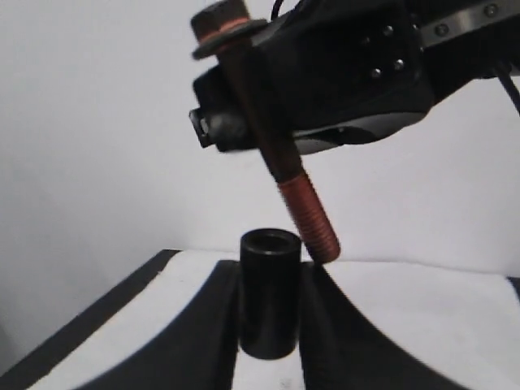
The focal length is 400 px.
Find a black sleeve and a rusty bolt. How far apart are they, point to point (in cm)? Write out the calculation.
Black sleeve: at (270, 292), depth ≈ 10.7 cm
Rusty bolt: at (272, 145), depth ≈ 10.1 cm
Difference in the image plane ≈ 3.9 cm
Depth difference = 10.7 − 10.1 = 0.6 cm
Total distance = √(difference in the image plane² + depth difference²) = √(3.9² + 0.6²) = 3.9 cm
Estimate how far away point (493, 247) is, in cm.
63.3
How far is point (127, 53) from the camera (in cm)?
69.0
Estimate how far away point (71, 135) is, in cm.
79.8
